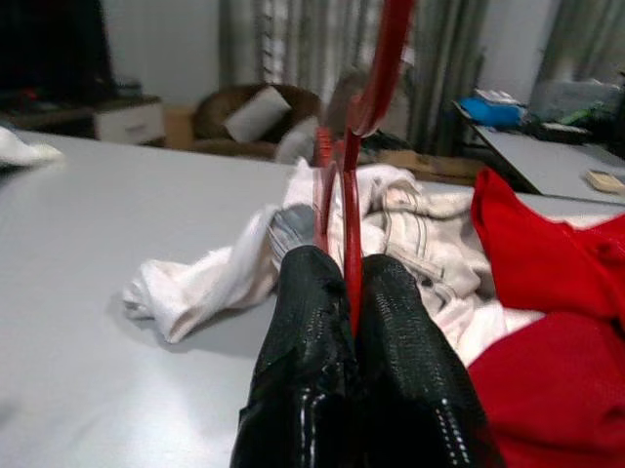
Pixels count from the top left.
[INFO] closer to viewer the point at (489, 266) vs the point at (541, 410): The point at (541, 410).
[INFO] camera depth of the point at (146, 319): 0.410 m.
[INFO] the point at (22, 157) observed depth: 0.731 m.
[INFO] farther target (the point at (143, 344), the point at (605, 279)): The point at (143, 344).
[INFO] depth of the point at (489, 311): 0.289 m.
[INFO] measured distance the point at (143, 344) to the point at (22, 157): 0.571 m.
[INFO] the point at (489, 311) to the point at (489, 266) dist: 0.041 m.
